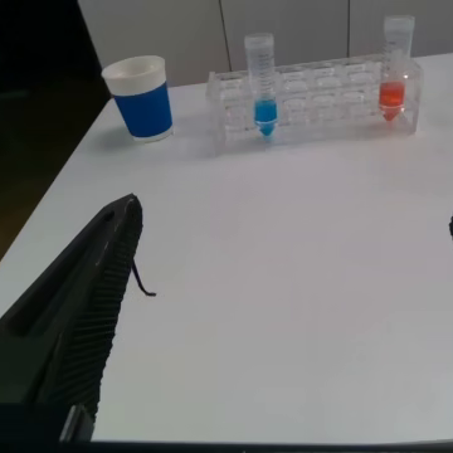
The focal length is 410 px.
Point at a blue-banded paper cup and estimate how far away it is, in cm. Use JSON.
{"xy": [135, 77], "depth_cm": 47.1}
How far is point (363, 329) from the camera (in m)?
0.285
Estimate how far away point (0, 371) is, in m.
0.066
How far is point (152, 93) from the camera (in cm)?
49.5
